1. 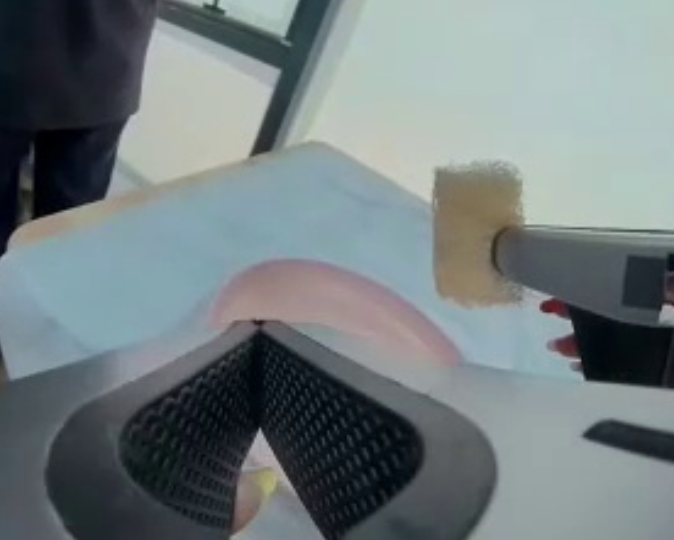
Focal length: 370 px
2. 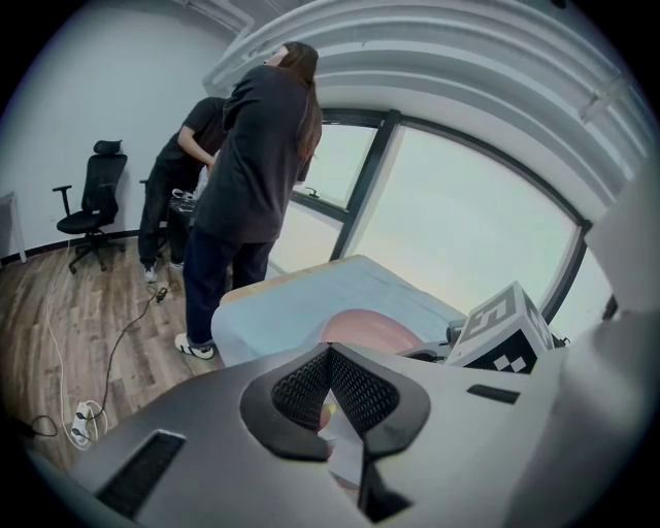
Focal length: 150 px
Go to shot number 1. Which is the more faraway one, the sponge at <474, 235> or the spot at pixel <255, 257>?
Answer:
spot at pixel <255, 257>
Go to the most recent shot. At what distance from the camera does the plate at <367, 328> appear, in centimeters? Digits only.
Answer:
30.9
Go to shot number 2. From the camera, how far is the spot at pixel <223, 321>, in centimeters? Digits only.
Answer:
22.0
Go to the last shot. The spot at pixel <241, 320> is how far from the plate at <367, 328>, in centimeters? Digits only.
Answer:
24.1
